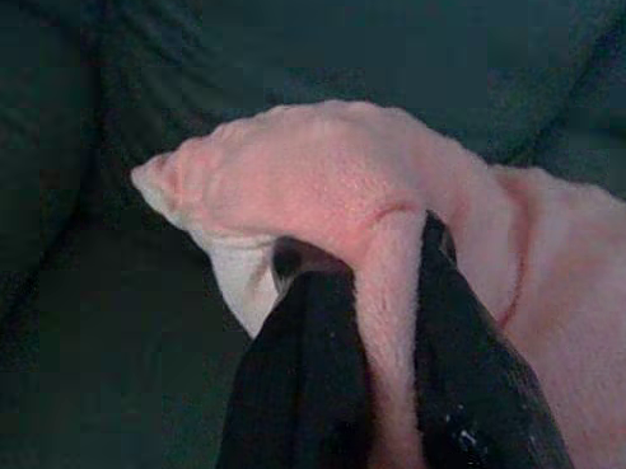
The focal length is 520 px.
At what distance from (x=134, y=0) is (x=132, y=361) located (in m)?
0.31

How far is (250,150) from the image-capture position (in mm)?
110

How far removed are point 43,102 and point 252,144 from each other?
15.40 inches

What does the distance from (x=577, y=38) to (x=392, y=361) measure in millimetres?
548

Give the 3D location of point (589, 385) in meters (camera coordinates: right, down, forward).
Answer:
(0.049, 0.027, 0.091)

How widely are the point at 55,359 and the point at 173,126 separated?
0.726ft

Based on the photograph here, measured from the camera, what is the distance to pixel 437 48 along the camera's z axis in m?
0.47

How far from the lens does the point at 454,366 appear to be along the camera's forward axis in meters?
0.06

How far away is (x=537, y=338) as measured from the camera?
0.10 metres

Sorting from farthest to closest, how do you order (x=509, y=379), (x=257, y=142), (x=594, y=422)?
(x=257, y=142) > (x=594, y=422) > (x=509, y=379)

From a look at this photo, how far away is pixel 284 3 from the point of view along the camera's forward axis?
43.8 cm

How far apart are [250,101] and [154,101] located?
9.0cm

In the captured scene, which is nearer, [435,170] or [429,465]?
[429,465]

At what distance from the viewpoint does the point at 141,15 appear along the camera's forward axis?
461 mm

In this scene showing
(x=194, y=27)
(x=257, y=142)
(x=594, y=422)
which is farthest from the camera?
(x=194, y=27)

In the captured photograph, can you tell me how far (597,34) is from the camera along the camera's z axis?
1.674 feet

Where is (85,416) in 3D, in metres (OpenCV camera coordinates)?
(-0.161, 0.129, 0.378)

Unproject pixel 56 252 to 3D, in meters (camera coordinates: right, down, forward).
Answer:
(-0.227, 0.016, 0.466)

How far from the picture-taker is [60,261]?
0.46 m

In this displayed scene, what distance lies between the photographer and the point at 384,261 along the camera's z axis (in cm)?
7.1

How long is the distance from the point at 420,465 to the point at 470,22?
1.560 ft
